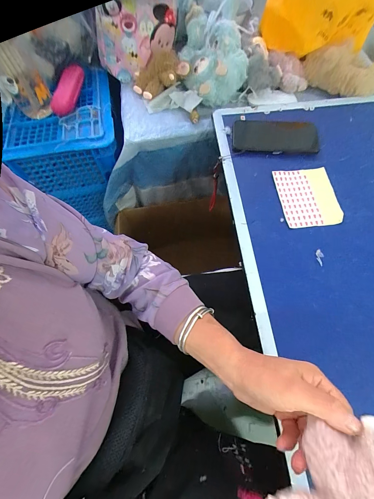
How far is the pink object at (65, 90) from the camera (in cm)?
58.8
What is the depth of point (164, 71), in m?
0.55
